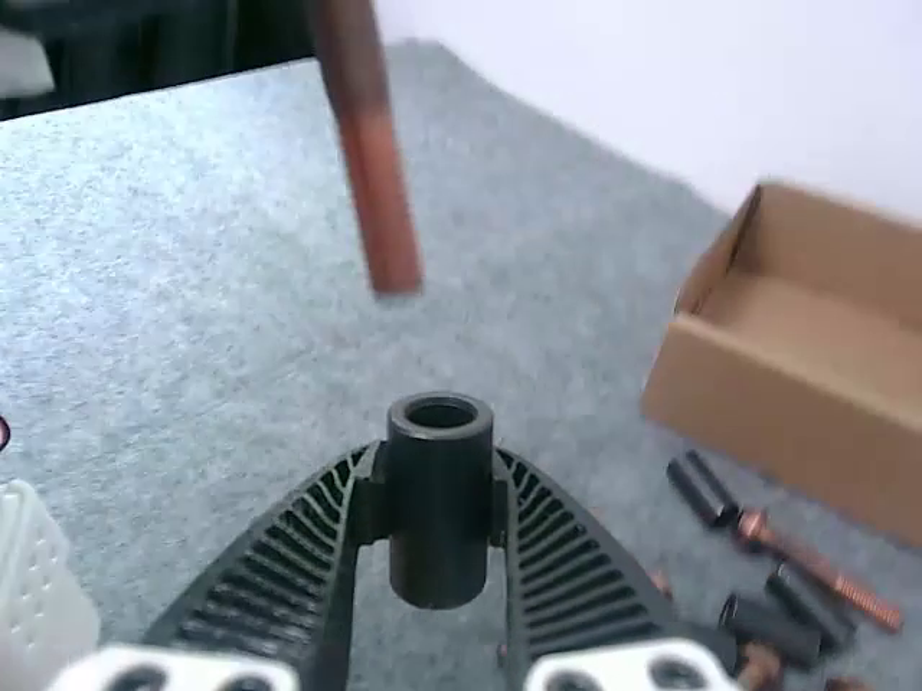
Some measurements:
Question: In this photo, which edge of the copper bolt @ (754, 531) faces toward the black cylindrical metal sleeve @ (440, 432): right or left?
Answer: left

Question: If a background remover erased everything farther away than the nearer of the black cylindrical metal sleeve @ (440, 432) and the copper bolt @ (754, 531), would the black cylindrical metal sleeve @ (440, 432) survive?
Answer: yes

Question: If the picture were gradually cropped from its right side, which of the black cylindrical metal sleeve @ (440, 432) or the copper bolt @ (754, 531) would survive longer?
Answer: the black cylindrical metal sleeve

